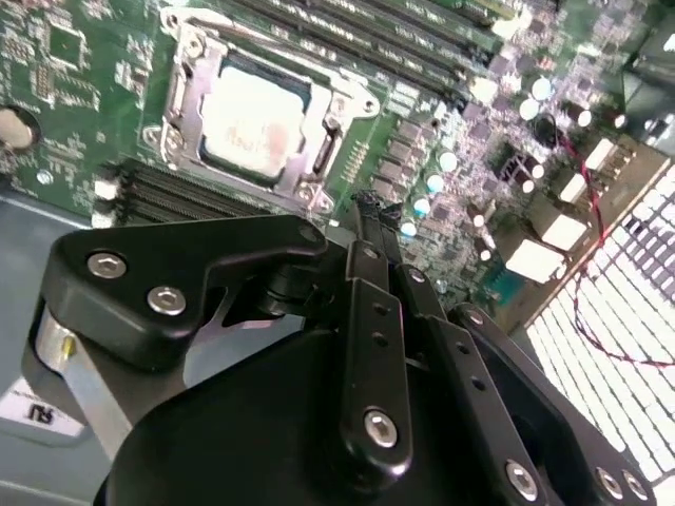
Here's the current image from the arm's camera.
Pick the nearer of the spot at pixel (306, 74) and the spot at pixel (181, 197).

spot at pixel (306, 74)

For this image, determine the depth of the spot at pixel (621, 213). (in cm)

17.8

In the actual world, the spot at pixel (306, 74) is how far from the spot at pixel (621, 213)? (in cm)

15.0

Give me the range from the camera to the spot at pixel (350, 375). (in cm)

6.9

What's the camera depth reading for the spot at pixel (407, 62)? (in cm)

18.2

Distance between the spot at pixel (350, 375) and the spot at pixel (407, 62) please
(in cm)

15.6

How far is the spot at pixel (198, 119) from me, looking through this camera? (in cm)

19.7

Taking depth into account, what's the distance between the spot at pixel (181, 197) and the spot at pixel (527, 237)? (in cm)

17.7

